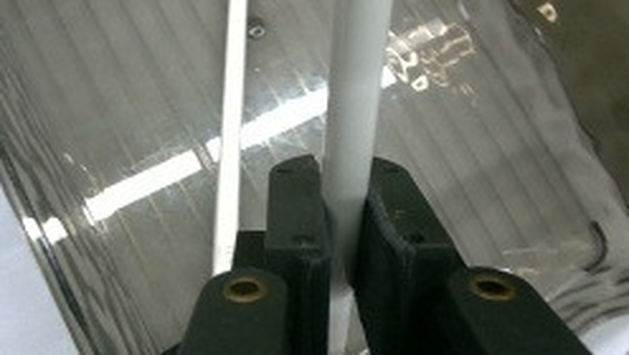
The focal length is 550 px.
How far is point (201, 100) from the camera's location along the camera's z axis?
0.178 m

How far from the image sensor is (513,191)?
195 millimetres

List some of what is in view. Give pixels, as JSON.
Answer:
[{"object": "white chopstick", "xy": [366, 49]}]

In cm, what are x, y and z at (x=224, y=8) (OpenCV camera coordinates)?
(-3.1, -5.8, 18.6)

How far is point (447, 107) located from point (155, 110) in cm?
10.0

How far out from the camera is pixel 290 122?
0.183 m

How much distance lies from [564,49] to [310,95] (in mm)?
84

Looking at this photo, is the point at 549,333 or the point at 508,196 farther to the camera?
the point at 508,196

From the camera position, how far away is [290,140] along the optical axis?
182 millimetres

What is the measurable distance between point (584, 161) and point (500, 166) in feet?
0.107

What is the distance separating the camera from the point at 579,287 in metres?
0.192

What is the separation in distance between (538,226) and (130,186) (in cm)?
13.8

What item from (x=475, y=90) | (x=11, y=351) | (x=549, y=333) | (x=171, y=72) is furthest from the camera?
(x=475, y=90)

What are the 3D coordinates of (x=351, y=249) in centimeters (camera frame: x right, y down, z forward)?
(0.6, 1.2, 9.3)

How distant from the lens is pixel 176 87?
178 millimetres

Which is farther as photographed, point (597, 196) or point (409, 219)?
point (597, 196)

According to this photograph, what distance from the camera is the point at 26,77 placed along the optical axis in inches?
6.65

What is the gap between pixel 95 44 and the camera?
175 mm
